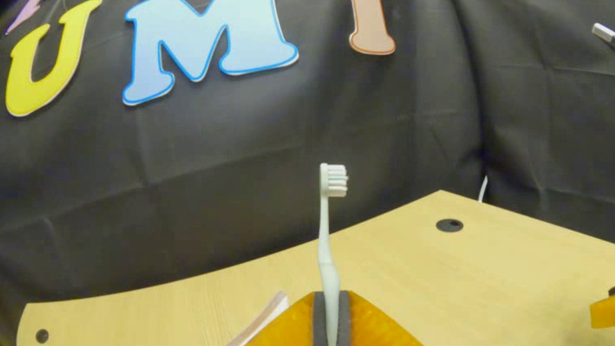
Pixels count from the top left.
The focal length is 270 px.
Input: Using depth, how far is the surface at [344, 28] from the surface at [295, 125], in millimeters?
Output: 327 millimeters
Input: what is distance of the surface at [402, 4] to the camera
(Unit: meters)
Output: 0.612 meters
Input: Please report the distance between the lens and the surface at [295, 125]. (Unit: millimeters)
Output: 579 millimeters
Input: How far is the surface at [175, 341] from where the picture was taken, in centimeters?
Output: 24.9 centimeters
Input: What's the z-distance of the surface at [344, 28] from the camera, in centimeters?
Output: 58.0 centimeters
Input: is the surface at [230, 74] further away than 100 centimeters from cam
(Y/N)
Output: N
